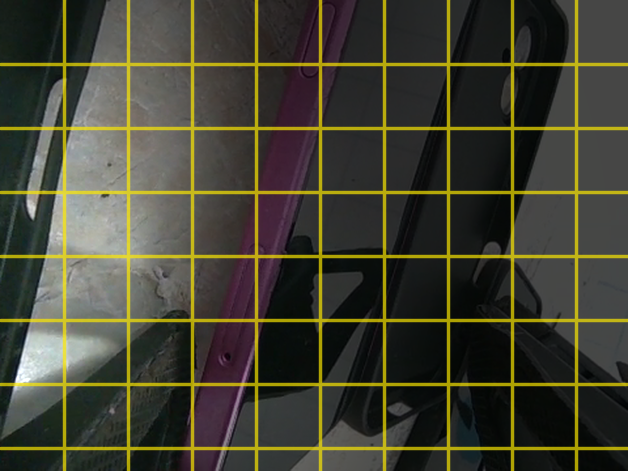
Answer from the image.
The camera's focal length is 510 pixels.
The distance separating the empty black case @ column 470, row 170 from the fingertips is 10.2 centimeters.
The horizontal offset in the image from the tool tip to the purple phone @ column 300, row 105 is 0.5 centimeters to the left.
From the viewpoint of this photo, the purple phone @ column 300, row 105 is 7.8 centimeters away.
